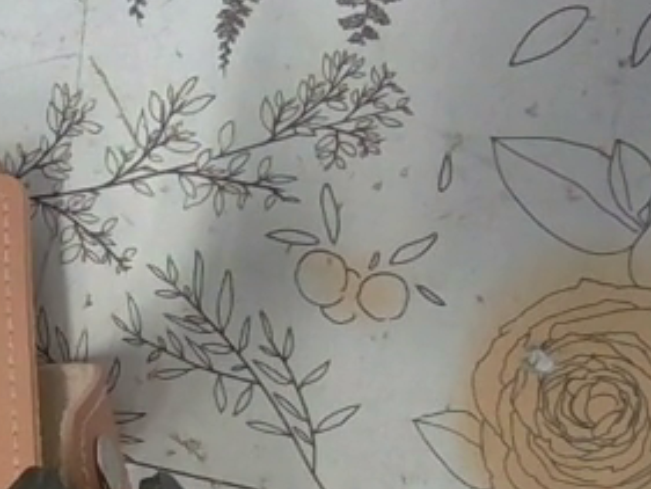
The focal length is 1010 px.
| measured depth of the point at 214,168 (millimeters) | 176 |
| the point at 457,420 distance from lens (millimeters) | 169 |
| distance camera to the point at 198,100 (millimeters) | 176 |
